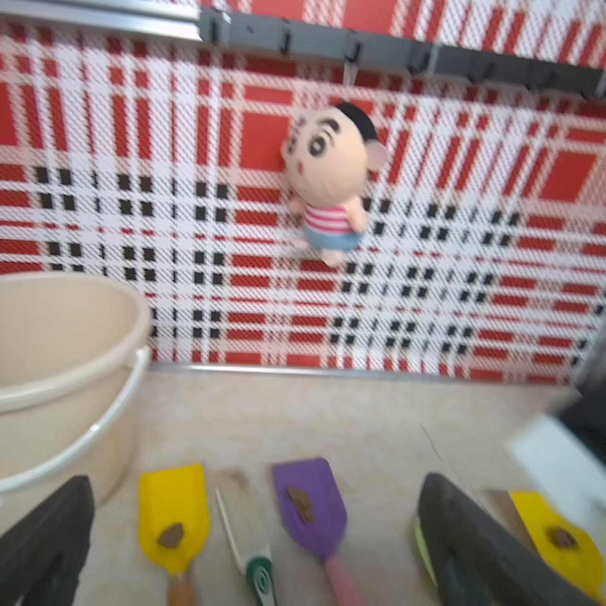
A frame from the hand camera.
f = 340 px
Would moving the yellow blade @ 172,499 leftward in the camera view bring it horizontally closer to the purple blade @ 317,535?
no
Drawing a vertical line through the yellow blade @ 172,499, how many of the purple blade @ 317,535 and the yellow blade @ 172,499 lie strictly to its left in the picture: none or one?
none
